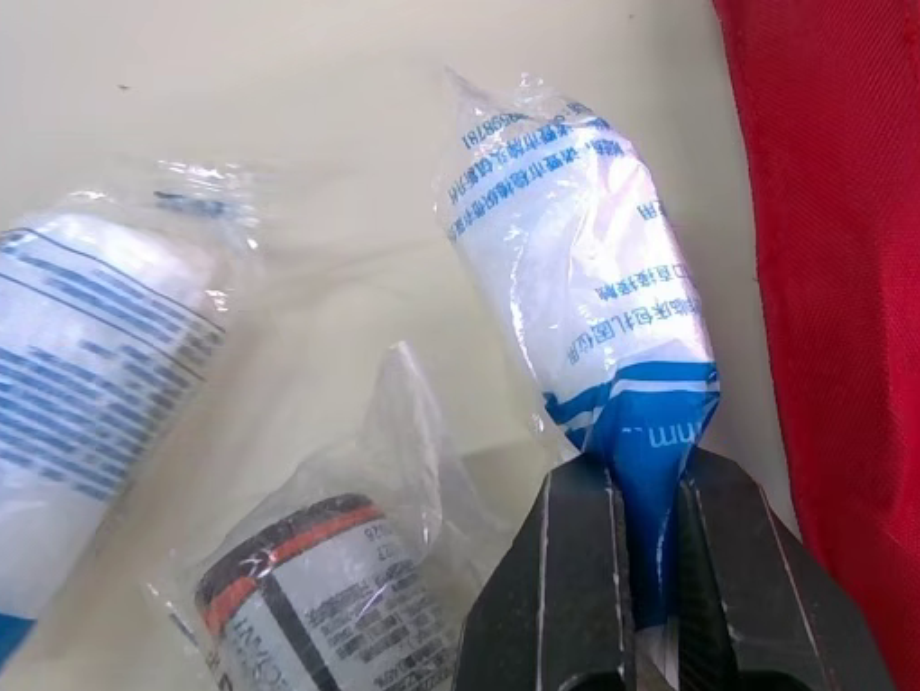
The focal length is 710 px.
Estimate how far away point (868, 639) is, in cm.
6.2
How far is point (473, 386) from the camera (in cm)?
11.6
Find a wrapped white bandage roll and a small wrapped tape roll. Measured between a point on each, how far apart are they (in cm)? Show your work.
Wrapped white bandage roll: at (585, 271), depth ≈ 8.7 cm
Small wrapped tape roll: at (325, 632), depth ≈ 9.5 cm
Difference across the image ≈ 5.8 cm
Depth difference = 9.5 − 8.7 = 0.8 cm
Distance = √(difference across the image² + depth difference²) = √(5.8² + 0.8²) = 5.9 cm
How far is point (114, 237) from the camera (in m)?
0.11
